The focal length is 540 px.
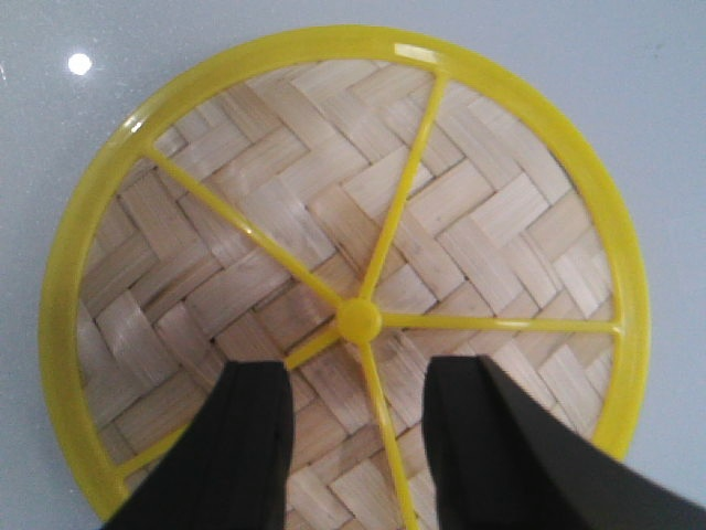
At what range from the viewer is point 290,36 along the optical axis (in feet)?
0.676

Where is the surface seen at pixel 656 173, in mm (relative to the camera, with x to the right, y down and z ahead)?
(128, -33, 228)

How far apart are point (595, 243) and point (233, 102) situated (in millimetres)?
142

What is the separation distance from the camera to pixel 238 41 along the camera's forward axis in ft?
0.734

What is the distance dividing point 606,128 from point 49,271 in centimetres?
22.4

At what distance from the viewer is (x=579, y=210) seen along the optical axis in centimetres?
20.2

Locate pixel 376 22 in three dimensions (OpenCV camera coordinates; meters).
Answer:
(0.011, -0.096, 0.227)

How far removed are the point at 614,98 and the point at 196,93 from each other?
170mm

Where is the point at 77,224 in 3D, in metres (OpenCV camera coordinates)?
(-0.096, -0.010, 0.194)

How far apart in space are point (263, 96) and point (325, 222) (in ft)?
0.177

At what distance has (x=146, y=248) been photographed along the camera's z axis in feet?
0.615

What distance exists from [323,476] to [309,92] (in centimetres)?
13.3

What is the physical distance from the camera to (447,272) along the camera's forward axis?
0.184m

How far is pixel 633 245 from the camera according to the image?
0.205 m

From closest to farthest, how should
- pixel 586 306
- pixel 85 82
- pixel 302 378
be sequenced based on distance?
pixel 302 378 < pixel 586 306 < pixel 85 82

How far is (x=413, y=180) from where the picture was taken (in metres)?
0.189

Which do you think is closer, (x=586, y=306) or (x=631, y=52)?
(x=586, y=306)

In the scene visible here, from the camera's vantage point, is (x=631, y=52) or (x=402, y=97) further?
(x=631, y=52)

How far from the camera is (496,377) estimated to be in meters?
0.100

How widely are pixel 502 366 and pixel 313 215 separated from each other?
82mm

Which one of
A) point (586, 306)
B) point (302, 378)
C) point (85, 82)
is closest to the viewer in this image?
point (302, 378)

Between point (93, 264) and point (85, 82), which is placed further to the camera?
point (85, 82)

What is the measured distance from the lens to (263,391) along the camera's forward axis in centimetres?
9.9
